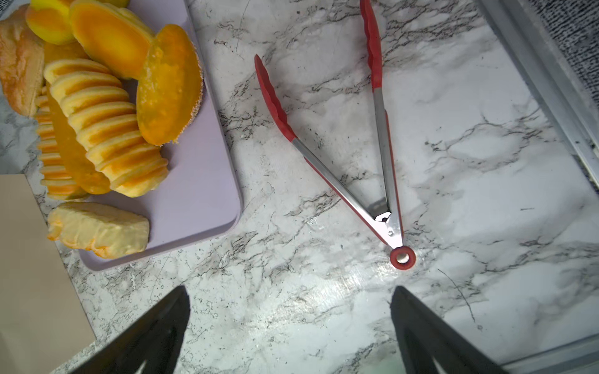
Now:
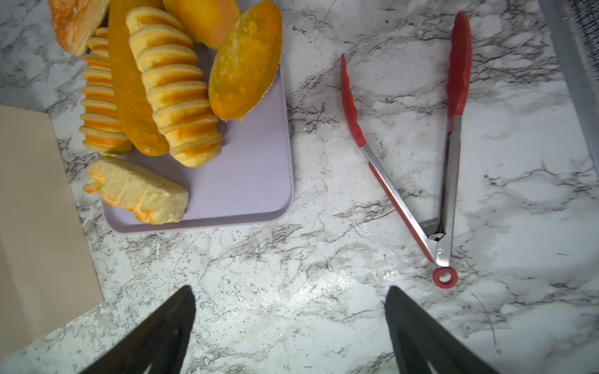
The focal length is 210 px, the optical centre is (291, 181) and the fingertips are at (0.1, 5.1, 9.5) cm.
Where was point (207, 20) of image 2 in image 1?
[128, 56]
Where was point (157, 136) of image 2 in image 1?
[98, 174]
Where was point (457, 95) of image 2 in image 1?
[372, 67]
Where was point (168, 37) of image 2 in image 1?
[85, 81]
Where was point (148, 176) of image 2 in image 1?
[103, 213]
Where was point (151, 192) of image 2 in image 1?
[102, 228]
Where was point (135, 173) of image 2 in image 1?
[88, 213]
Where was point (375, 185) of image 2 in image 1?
[318, 177]
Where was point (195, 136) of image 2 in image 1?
[130, 167]
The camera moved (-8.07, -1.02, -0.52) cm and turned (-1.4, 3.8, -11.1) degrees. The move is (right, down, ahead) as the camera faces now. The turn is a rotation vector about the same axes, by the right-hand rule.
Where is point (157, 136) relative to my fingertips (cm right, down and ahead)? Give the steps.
In image 1: (98, 174)
Lens distortion: small
Without the rotation = (98, 174) rotated by (1.4, -3.8, 11.1) degrees = (76, 127)
Disparity in x = 76 − 157 = -81 px
Pixels from centre = 76 − 291 = -215 px
Depth = (focal length × move right − pixels from centre × move ahead) / disparity = (210 × (-8.07) − (-215) × (-0.52)) / (-81) = (-1694.7 − 111.8) / (-81) = -1806.5 / (-81) = 22.3 cm
Right of the camera ≈ -14.3 cm
Down from the camera ≈ -4.5 cm
Offset = (right, down, depth) − fingertips = (-14.3, -4.5, 22.3) − (0.1, 5.1, 9.5) = (-14.4, -9.6, 12.8) cm
If I closed now, would that point be between the fingertips? no
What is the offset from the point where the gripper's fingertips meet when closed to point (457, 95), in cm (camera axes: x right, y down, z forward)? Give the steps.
In image 1: (372, 67)
Lens distortion: small
Without the rotation = (372, 67) rotated by (1.4, -3.8, 11.1) degrees = (378, 80)
Disparity in x = 378 − 457 = -79 px
Pixels from centre = 378 − 291 = 87 px
Depth = (focal length × move right − pixels from centre × move ahead) / disparity = (210 × (-8.07) − 87 × (-0.52)) / (-79) = (-1694.7 − (-45.24)) / (-79) = -1649.46 / (-79) = 20.9 cm
Right of the camera ≈ 16.6 cm
Down from the camera ≈ -8.0 cm
Offset = (right, down, depth) − fingertips = (16.6, -8.0, 20.9) − (0.1, 5.1, 9.5) = (16.5, -13.1, 11.4) cm
If I closed now, would that point be between the fingertips? no
